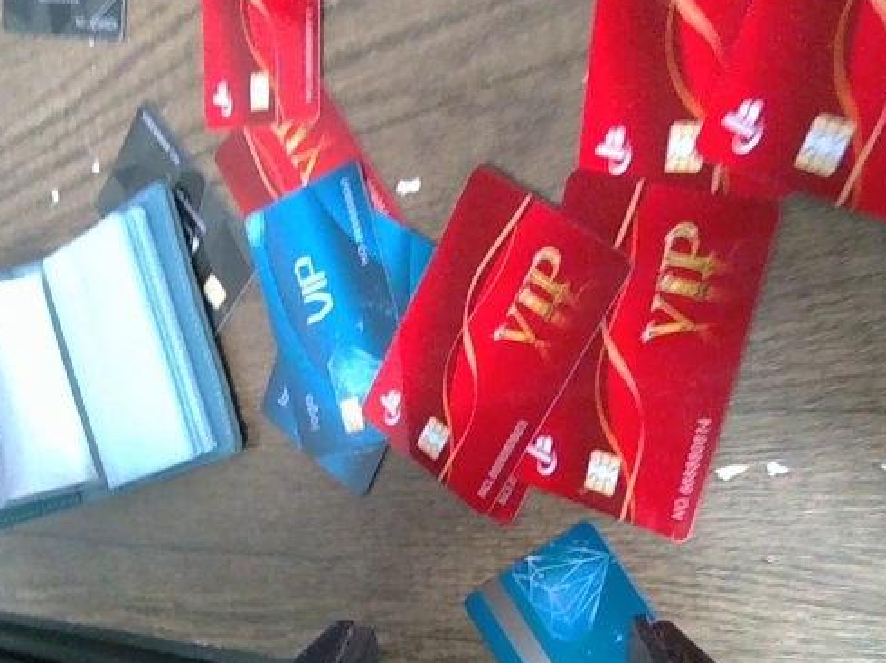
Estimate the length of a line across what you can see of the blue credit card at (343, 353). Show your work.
Actual span ≈ 8.7 cm
Endpoints: (300, 187), (368, 448)
Span in pixels = √((368 - 300)² + (448 - 187)²) = 270 px
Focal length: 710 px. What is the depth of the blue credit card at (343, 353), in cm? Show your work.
Depth = focal length · actual span / span in pixels = 710 · 8.7 / 270 = 22.9 cm
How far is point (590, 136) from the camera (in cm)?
17.8
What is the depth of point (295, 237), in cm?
23.2
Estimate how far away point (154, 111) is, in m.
0.26
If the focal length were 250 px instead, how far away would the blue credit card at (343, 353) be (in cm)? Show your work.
Depth = focal length · actual span / span in pixels = 250 · 8.7 / 270 = 8.1 cm
